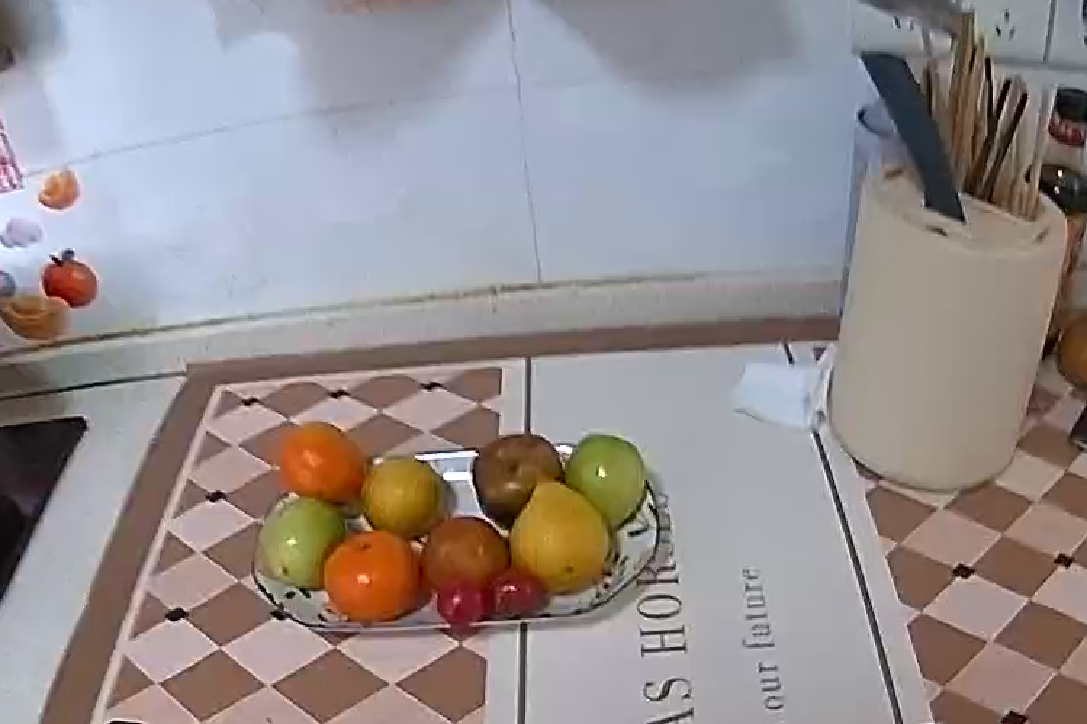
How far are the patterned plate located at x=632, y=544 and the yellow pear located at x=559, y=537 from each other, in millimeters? The actual distance between the patterned plate located at x=632, y=544 and the yellow pear located at x=559, y=537 is close to 68 millimeters.
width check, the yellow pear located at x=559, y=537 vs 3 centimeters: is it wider yes
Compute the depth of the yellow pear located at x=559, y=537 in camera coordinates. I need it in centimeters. The yellow pear located at x=559, y=537 appears at a camera distance of 54 centimeters.
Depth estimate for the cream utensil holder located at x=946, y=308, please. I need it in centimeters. Measured from the camera, the cream utensil holder located at x=946, y=308 is 52 centimeters away.
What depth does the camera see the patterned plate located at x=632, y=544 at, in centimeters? The camera is separated from the patterned plate located at x=632, y=544 by 59 centimeters.
